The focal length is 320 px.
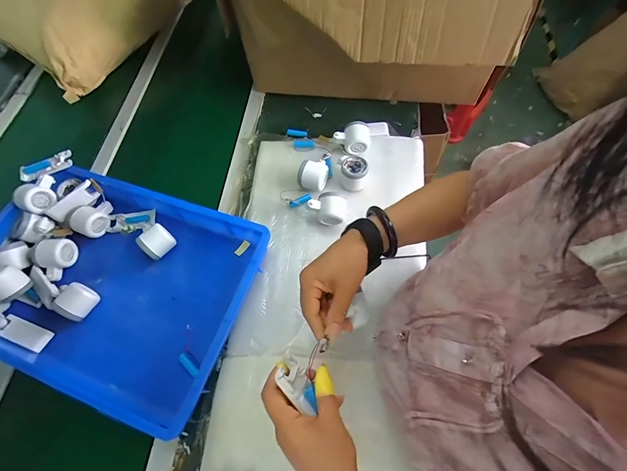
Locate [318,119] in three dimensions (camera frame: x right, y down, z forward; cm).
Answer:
(1.3, -29.2, 79.9)

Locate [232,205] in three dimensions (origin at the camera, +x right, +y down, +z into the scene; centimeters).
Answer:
(-18.0, -6.7, 70.4)

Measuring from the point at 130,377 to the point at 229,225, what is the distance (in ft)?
1.03

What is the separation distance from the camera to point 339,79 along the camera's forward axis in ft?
2.40

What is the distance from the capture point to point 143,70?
0.89 metres

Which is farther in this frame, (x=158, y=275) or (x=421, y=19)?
(x=158, y=275)

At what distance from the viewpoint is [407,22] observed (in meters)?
0.56

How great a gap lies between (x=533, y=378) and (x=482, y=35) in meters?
0.73

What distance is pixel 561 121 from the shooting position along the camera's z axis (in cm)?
170.7

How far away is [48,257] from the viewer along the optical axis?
621 millimetres

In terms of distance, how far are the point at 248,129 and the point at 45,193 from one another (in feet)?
1.49

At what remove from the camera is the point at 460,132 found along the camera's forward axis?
5.796ft

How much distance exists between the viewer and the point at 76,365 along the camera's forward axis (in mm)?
567

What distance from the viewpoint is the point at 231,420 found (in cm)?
52.6

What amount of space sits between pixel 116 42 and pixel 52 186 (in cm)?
46.6

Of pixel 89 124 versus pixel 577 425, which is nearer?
pixel 577 425

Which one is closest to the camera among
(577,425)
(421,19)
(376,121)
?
(577,425)

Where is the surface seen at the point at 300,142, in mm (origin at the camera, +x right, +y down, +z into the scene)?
(-31, -219, 747)

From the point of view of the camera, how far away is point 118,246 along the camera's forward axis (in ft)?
2.22

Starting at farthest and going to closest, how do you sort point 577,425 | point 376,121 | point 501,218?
point 376,121, point 501,218, point 577,425

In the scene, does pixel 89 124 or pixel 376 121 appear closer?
pixel 376 121

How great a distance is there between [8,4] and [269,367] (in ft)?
3.58

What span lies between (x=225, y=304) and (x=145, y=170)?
0.43m
